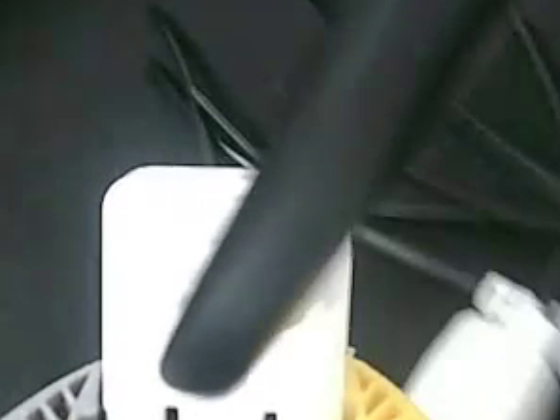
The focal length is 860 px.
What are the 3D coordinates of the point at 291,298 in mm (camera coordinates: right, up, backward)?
(1, -10, -100)

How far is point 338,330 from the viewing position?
0.11m

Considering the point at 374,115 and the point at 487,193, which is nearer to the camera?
the point at 374,115

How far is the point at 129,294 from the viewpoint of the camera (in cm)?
11.0

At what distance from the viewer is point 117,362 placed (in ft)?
0.36

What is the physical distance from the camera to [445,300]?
21.9 centimetres

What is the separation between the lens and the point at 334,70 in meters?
0.09

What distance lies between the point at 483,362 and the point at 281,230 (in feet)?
0.34

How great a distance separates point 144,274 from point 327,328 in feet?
0.08

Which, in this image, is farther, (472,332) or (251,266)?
(472,332)

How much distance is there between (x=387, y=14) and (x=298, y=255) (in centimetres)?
2.8

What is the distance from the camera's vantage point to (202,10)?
0.905 ft

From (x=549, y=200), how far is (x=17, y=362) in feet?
0.49

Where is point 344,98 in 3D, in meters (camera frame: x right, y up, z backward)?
(0.006, 0.011, -0.086)

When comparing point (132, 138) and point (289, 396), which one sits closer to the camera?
point (289, 396)

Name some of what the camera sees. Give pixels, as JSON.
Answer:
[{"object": "black cord", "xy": [355, 102]}]

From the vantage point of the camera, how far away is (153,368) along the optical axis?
0.362ft

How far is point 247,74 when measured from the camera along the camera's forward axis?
261mm
